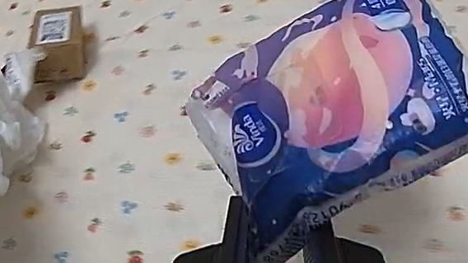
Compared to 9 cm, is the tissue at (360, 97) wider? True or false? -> false
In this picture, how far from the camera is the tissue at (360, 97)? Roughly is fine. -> Seen from the camera, the tissue at (360, 97) lies at a depth of 10 cm.
